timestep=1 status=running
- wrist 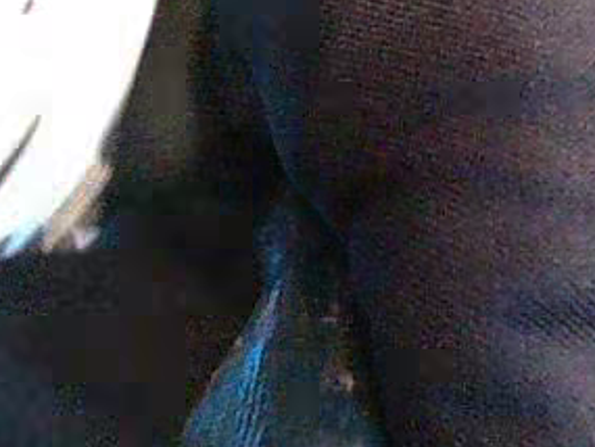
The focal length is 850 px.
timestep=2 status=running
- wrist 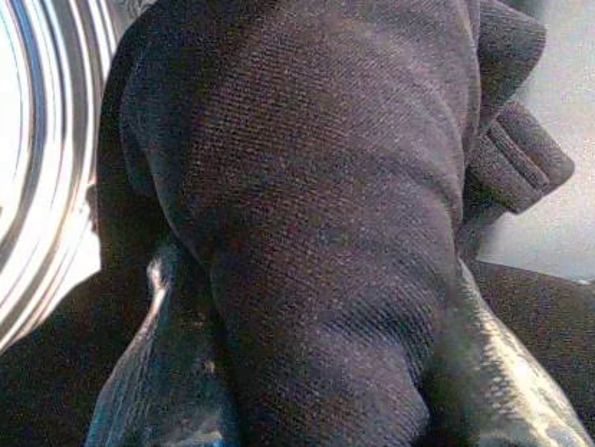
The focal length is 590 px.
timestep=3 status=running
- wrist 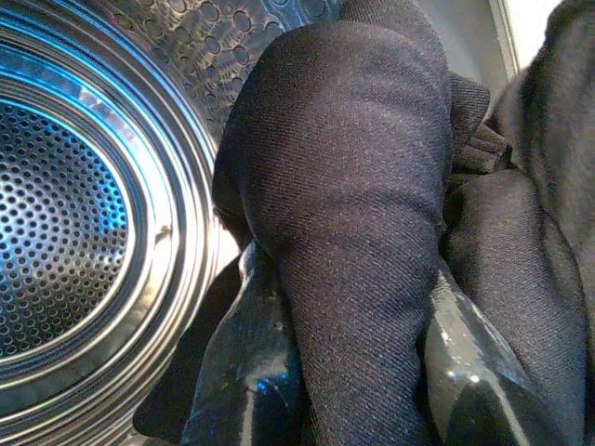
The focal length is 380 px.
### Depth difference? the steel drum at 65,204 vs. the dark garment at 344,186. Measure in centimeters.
44.6

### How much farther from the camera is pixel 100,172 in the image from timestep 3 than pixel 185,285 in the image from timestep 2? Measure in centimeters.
45.9

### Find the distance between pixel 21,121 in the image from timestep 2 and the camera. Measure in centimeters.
50.0

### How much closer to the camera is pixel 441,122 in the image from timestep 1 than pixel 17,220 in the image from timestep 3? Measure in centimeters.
42.3

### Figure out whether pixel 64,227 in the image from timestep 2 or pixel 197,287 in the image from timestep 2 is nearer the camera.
pixel 197,287 in the image from timestep 2

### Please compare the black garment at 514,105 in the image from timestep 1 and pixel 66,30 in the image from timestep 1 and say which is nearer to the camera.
black garment at 514,105 in the image from timestep 1

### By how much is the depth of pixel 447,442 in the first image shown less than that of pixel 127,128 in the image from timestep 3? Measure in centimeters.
46.5

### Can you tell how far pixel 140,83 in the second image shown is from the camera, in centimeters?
8.0

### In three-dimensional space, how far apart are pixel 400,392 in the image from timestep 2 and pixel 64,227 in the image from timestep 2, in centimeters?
50.1

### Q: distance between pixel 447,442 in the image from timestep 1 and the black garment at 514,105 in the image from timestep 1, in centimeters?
2.4

